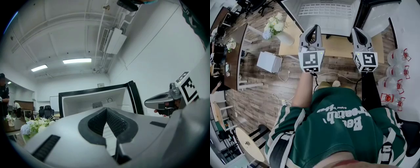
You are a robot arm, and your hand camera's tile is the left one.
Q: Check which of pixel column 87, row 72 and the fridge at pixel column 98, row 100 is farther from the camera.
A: Pixel column 87, row 72 is further away.
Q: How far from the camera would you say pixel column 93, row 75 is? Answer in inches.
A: Depth: 130.1 in.
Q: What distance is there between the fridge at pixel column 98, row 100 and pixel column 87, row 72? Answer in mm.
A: Best guess: 3109 mm.
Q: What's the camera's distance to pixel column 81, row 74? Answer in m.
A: About 3.088 m.
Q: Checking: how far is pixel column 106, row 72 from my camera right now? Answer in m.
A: The depth is 3.682 m.
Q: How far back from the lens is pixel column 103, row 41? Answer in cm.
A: About 141.7 cm.
